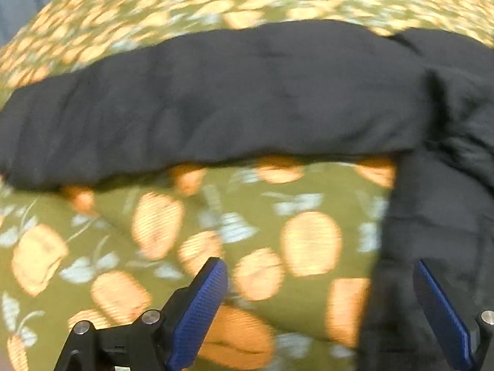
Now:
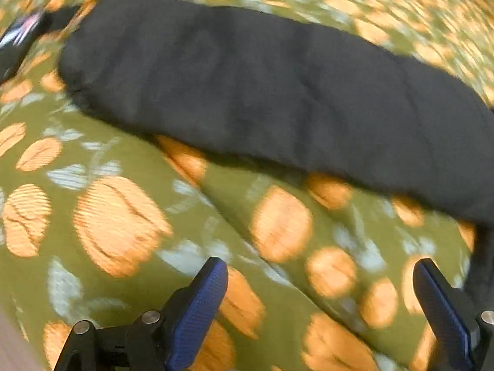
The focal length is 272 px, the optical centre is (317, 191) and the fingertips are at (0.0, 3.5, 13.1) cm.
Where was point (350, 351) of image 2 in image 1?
[236, 331]
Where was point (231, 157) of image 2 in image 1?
[109, 182]
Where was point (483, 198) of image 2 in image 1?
[380, 126]
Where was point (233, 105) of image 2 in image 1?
[99, 141]
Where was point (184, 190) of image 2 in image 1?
[82, 222]
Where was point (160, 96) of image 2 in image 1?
[53, 156]
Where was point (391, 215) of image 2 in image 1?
[255, 181]
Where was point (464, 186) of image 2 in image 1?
[345, 121]
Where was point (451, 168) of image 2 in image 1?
[324, 109]
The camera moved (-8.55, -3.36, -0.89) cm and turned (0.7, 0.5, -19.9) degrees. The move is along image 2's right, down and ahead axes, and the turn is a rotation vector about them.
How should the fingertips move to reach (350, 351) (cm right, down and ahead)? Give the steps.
In image 1: (236, 331)
Lens distortion: too large to triangulate
Depth by eye ≈ 13.7 cm
Right of the camera ≈ 1.9 cm
Down from the camera ≈ 9.3 cm
Offset = (right, down, depth) - fingertips = (1.9, 9.3, 13.7) - (0.0, 3.5, 13.1) = (1.9, 5.8, 0.6) cm
Would the fingertips close on that exact spot? no
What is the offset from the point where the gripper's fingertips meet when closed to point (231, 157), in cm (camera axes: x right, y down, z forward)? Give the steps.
In image 1: (109, 182)
Lens distortion: too large to triangulate
Depth by eye ≈ 15.9 cm
Right of the camera ≈ -5.2 cm
Down from the camera ≈ -2.0 cm
Offset = (right, down, depth) - fingertips = (-5.2, -2.0, 15.9) - (0.0, 3.5, 13.1) = (-5.2, -5.5, 2.8) cm
Would the fingertips close on that exact spot? no
